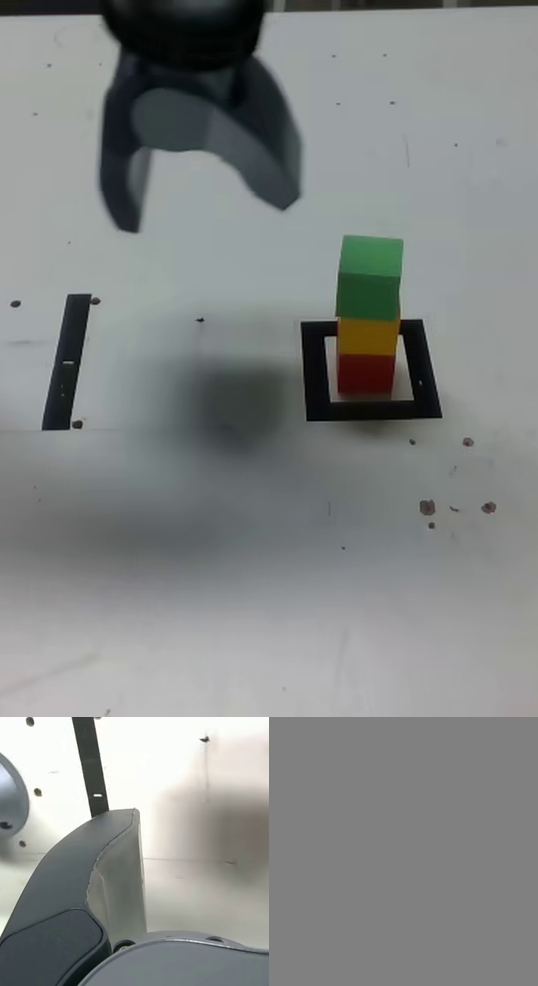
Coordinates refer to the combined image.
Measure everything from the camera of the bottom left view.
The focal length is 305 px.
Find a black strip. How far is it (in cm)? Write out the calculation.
Position in the image: (89, 759)
Edges: (80, 760), (100, 756)
Size in the image = sqrt((100 - 80)^2 + (760 - 756)^2) = 20 px
Actual size: about 1.9 cm
Distance from the camera = focal length * actual size / size in the image = 305 * 1.9 / 20 = 29.0 cm
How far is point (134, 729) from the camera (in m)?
0.250
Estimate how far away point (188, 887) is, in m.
0.315
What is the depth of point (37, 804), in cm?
30.8
